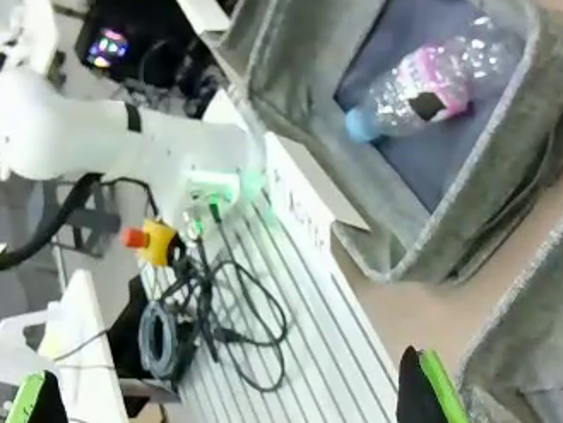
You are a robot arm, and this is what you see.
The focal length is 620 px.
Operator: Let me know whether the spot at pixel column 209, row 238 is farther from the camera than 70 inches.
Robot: no
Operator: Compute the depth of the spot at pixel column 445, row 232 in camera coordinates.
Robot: approximately 16.2 inches
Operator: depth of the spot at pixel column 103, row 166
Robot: approximately 35.0 inches
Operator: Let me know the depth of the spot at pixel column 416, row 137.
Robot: approximately 21.3 inches
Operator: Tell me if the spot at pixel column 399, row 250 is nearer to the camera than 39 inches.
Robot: yes
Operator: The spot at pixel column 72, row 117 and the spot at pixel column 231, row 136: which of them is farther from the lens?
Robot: the spot at pixel column 231, row 136
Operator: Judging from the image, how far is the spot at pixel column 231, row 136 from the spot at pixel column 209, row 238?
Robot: approximately 6.8 inches
